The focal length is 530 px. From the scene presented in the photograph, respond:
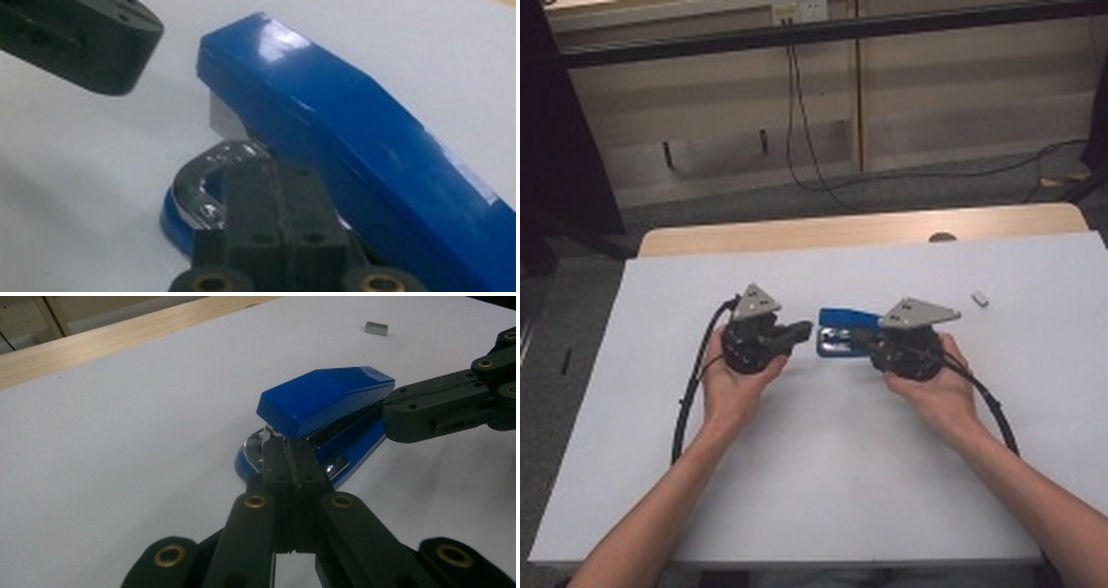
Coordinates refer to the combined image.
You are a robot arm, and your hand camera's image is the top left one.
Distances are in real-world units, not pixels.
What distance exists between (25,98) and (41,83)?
12 mm

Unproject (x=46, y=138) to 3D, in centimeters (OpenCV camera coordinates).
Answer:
(-8.2, -0.3, 19.8)

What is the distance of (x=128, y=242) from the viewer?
0.161 m

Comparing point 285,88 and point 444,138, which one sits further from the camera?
point 444,138

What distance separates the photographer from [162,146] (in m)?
0.196

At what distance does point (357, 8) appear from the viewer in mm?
281

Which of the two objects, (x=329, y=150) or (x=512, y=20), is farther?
(x=512, y=20)

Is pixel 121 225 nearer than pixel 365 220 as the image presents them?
No

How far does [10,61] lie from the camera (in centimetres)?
24.0

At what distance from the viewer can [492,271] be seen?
107 mm

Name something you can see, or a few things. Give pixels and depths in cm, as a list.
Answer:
- stapler [362, 133]: 11.9 cm

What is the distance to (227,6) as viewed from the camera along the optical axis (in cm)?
28.2

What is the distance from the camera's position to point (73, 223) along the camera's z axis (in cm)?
16.6

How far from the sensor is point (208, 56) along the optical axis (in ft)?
0.446

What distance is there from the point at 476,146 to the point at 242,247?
0.510ft

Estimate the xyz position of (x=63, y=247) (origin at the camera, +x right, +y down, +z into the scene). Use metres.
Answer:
(-0.061, 0.032, 0.159)

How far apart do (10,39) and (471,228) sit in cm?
11.7

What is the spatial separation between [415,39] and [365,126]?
0.154m
